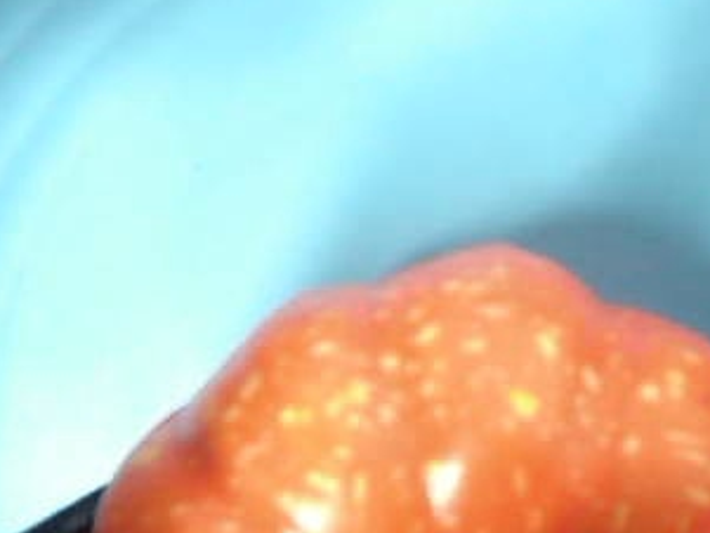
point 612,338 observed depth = 106 mm
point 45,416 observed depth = 160 mm
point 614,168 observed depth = 150 mm
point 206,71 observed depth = 156 mm
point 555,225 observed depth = 151 mm
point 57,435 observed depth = 160 mm
